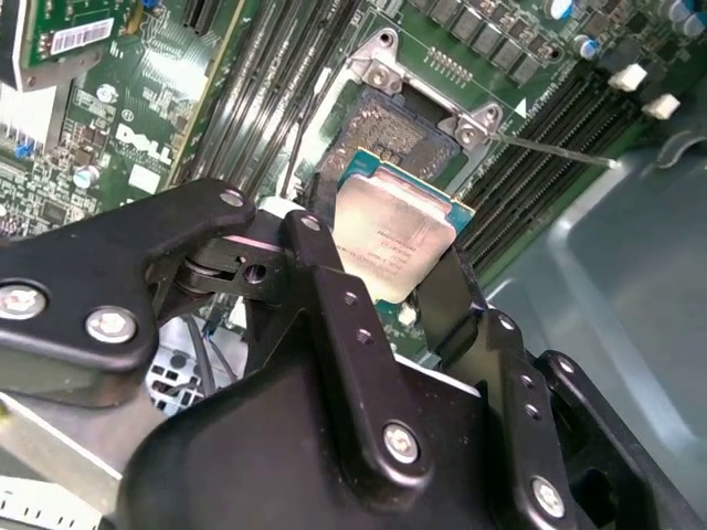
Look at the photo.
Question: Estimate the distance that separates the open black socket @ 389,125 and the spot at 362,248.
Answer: ~2.9 inches.

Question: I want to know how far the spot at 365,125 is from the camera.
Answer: ~7.7 inches.

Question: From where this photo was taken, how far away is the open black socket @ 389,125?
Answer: ~7.6 inches.

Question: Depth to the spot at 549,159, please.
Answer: ~8.0 inches.

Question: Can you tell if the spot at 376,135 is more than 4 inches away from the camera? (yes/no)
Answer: Yes.

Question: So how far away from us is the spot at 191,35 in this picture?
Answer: ~7.0 inches.

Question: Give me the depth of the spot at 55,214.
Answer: ~9.0 inches.

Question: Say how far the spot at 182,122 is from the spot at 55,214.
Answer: ~3.7 inches.

